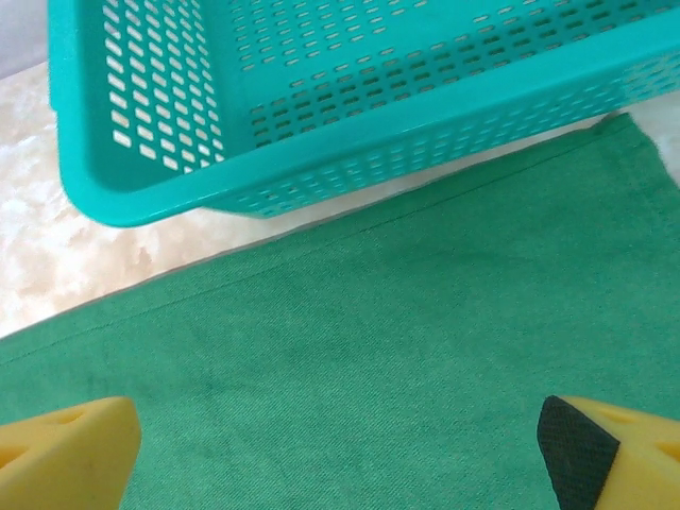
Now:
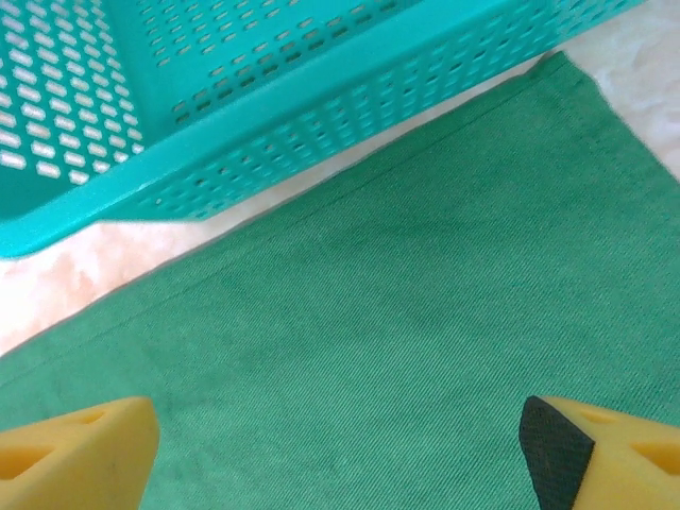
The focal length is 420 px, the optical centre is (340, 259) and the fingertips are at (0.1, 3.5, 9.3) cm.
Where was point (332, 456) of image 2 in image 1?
[359, 458]
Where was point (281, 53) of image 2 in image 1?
[360, 76]
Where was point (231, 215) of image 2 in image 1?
[292, 217]
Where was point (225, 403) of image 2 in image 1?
[263, 392]
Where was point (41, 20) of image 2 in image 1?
[154, 17]
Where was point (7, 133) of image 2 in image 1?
[120, 114]
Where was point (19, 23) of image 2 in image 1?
[137, 18]
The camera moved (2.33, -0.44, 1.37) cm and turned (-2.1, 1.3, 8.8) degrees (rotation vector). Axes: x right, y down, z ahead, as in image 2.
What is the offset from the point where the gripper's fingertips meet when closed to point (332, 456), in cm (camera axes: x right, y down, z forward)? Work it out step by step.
Match in image 1: (359, 458)
Lens distortion: small
With the camera's turn undone = (359, 458) rotated by (2.1, -1.3, -8.8) degrees = (378, 435)
Disparity in x = 378 - 332 = 46 px
Pixels from centre = 378 - 340 = 38 px
Depth = (focal length * move right - pixels from centre * move ahead) / disparity = (420 * 2.33 - 38 * 1.37) / 46 = (978.6 - 52.06) / 46 = 926.54 / 46 = 20.1 cm
Right of the camera = (x - centre x) * depth / focal length = (332 - 340) * 20.1 / 420 = -0.4 cm
Down from the camera = (y - centre y) * depth / focal length = (456 - 259) * 20.1 / 420 = 9.4 cm
From the fingertips = (right, down, depth) - fingertips = (-0.4, 9.4, 20.1) - (0.1, 3.5, 9.3) = (-0.5, 5.9, 10.8) cm
Between the fingers? no
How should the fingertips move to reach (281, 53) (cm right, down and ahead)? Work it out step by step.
Match in image 1: (360, 76)
Lens distortion: small
With the camera's turn undone = (360, 76) rotated by (2.1, -1.3, -8.8) degrees = (321, 57)
Disparity in x = 321 - 281 = 40 px
Pixels from centre = 321 - 340 = -19 px
Depth = (focal length * move right - pixels from centre * move ahead) / disparity = (420 * 2.33 - (-19) * 1.37) / 40 = (978.6 - (-26.03)) / 40 = 1004.63 / 40 = 25.1 cm
Right of the camera: about -3.6 cm
Down from the camera: about -12.4 cm
From the fingertips = (right, down, depth) - fingertips = (-3.6, -12.4, 25.1) - (0.1, 3.5, 9.3) = (-3.7, -15.9, 15.8) cm
Between the fingers? no
